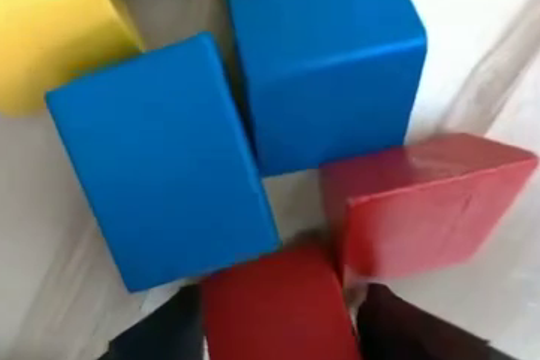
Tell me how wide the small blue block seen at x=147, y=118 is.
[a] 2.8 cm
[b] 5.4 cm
a
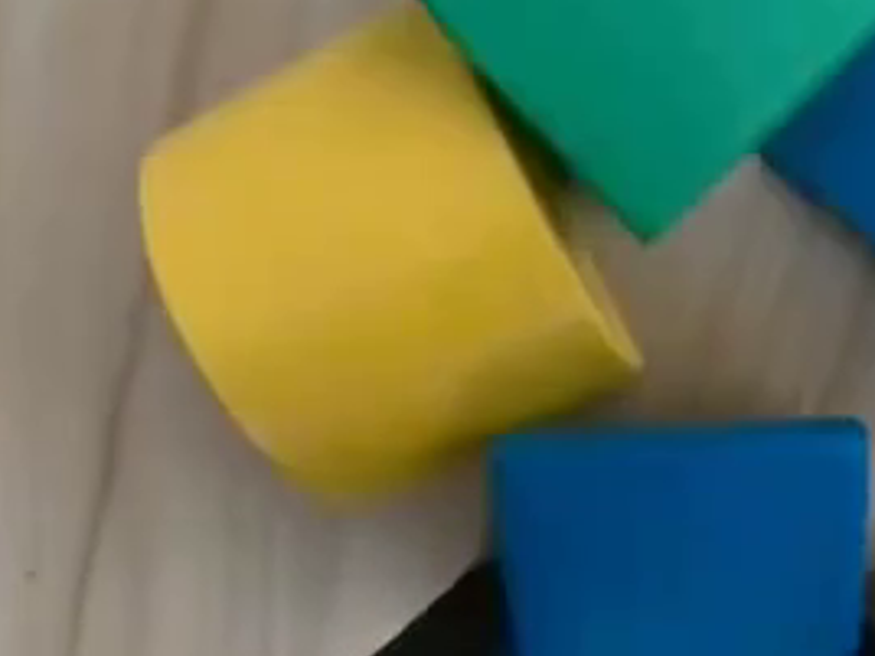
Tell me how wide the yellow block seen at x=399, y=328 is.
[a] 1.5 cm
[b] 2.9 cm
b
